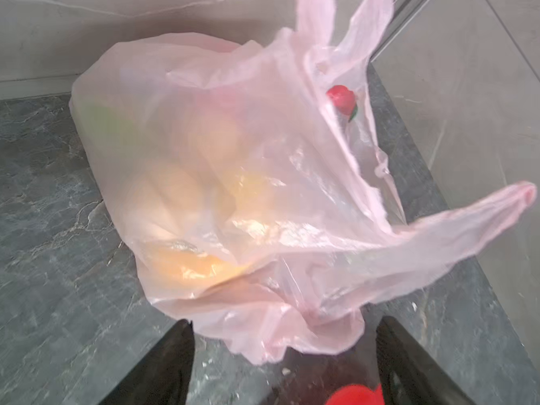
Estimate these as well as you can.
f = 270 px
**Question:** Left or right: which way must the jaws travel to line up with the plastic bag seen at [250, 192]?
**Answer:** Left.

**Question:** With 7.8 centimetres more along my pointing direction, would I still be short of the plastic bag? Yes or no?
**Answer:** Yes.

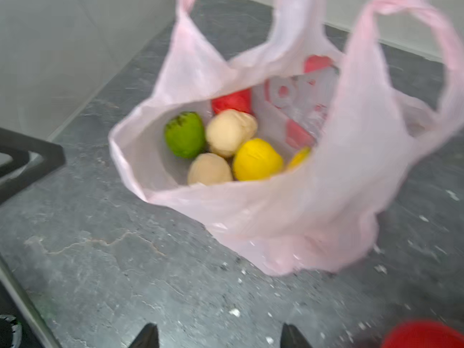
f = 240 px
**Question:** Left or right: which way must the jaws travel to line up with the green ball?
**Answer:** Left.

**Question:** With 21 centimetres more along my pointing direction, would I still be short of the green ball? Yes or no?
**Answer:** Yes.

